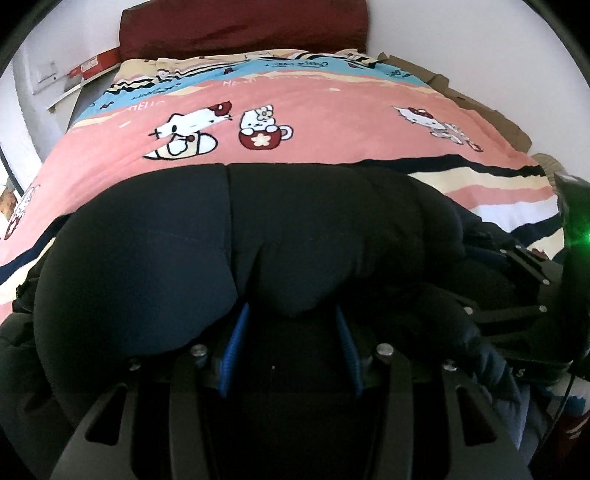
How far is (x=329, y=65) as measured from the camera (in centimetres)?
70.2

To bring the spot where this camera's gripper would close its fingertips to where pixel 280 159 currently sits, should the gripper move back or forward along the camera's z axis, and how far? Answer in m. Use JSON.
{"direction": "forward", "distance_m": 0.175}

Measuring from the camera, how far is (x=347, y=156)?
0.31 metres

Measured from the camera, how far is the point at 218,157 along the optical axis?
292 mm

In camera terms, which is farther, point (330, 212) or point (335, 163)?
point (335, 163)

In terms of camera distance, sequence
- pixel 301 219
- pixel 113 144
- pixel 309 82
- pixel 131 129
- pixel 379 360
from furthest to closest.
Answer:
1. pixel 309 82
2. pixel 131 129
3. pixel 113 144
4. pixel 301 219
5. pixel 379 360

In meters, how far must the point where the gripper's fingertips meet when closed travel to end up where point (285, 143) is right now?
0.28

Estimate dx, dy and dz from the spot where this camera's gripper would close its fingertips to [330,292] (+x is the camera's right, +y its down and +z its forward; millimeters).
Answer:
(20, -13, -18)

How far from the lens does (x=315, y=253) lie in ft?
0.36

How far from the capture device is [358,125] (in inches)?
14.34

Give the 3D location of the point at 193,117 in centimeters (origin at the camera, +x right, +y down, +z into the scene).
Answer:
(-18.2, -24.2, 33.6)

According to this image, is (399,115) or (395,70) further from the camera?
(395,70)

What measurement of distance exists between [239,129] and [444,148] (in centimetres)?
39.4

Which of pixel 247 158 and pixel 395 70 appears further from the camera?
pixel 395 70

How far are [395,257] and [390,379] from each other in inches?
2.94

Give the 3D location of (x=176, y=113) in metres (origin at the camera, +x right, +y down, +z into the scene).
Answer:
(-0.235, -0.274, 0.354)

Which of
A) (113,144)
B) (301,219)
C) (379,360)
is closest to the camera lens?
(379,360)

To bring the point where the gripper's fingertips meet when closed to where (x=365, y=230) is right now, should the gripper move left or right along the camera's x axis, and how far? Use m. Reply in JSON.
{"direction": "right", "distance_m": 0.039}

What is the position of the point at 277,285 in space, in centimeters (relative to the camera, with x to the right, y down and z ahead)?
(-0.7, 1.8, 11.0)

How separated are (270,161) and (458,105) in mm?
899

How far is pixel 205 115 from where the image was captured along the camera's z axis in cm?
34.4

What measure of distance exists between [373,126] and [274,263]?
0.39m

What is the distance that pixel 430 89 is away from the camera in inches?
25.60

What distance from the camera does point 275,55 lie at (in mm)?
822

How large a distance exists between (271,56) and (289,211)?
1151mm

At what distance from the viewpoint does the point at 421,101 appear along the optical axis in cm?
54.9

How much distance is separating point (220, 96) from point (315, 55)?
74.6cm
